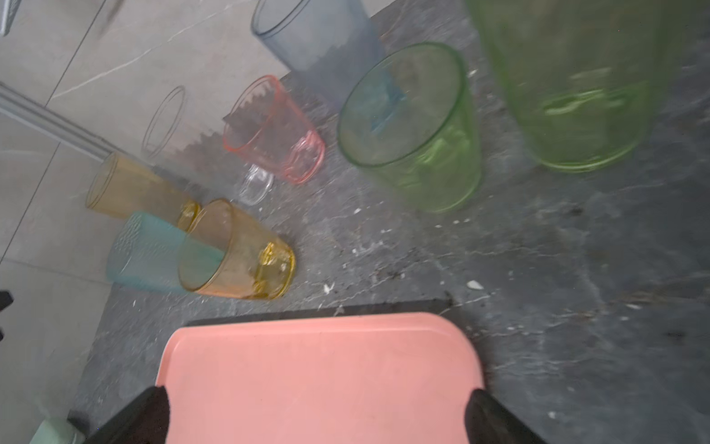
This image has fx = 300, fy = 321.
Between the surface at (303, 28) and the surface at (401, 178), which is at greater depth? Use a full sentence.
Out of the surface at (303, 28) and the surface at (401, 178), the one further from the camera is the surface at (303, 28).
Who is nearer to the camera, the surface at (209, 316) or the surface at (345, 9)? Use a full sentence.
Of the surface at (209, 316) and the surface at (345, 9), nearest the camera position is the surface at (345, 9).
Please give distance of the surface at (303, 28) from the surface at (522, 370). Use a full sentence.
A straight line from the surface at (303, 28) to the surface at (522, 370) would be 257 mm long.
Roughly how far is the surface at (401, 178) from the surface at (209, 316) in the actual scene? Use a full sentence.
Between the surface at (401, 178) and the surface at (209, 316), the distance is 307 mm.
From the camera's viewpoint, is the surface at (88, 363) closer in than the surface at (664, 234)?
No.
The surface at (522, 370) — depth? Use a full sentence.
From the lens, the surface at (522, 370) is about 188 mm away.
